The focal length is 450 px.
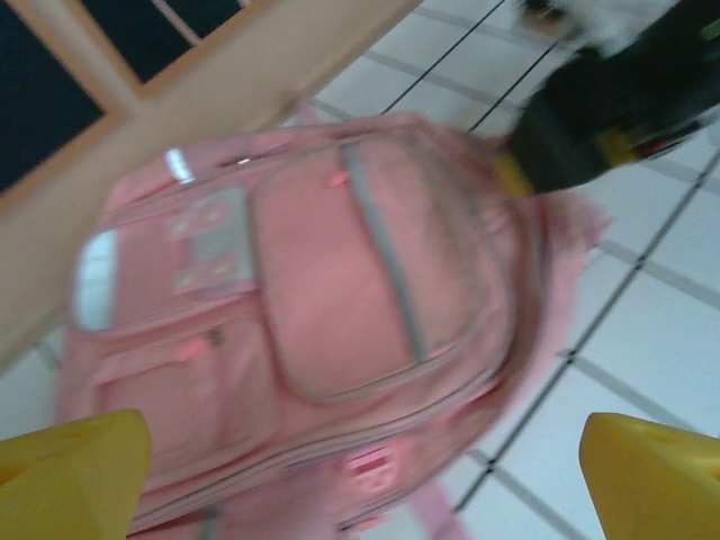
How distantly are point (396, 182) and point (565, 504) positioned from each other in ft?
0.84

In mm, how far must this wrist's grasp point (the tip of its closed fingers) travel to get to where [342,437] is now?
194

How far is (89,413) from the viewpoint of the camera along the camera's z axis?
0.34 m

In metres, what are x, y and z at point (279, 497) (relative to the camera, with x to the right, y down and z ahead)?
(-0.049, 0.142, 0.279)

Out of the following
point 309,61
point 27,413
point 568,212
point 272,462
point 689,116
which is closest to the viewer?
point 689,116

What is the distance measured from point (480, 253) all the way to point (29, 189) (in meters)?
0.41

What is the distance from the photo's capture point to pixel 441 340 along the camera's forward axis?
300 mm

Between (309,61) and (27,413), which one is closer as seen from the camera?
(27,413)

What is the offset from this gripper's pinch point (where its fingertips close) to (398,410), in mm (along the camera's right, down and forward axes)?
(25, 54, 190)

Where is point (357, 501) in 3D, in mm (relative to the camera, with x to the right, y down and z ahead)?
(0, 137, 266)

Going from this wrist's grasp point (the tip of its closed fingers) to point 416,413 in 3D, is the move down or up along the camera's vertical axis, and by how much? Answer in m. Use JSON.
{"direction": "down", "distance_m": 0.055}

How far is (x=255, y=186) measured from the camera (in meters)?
0.41

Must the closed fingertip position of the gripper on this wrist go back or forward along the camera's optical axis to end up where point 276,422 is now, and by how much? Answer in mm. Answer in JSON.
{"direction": "forward", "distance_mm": 190}

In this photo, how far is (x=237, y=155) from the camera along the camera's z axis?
0.44m

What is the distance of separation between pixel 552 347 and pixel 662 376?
0.08m

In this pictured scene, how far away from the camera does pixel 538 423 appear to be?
0.31 m

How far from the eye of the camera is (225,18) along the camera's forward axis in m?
0.46

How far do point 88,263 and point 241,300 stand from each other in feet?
0.55

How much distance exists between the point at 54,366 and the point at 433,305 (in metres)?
0.37

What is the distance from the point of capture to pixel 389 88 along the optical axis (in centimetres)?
51.7

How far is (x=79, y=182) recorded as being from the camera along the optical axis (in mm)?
435

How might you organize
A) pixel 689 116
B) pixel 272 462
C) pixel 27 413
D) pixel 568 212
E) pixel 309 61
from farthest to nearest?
pixel 309 61
pixel 27 413
pixel 568 212
pixel 272 462
pixel 689 116

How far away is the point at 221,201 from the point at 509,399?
0.30 m

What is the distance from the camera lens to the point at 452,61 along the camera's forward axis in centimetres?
51.6

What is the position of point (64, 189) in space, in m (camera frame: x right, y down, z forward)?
(-0.285, -0.081, 0.429)

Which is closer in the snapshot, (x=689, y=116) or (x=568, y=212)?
(x=689, y=116)

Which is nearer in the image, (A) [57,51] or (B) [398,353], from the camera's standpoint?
(B) [398,353]
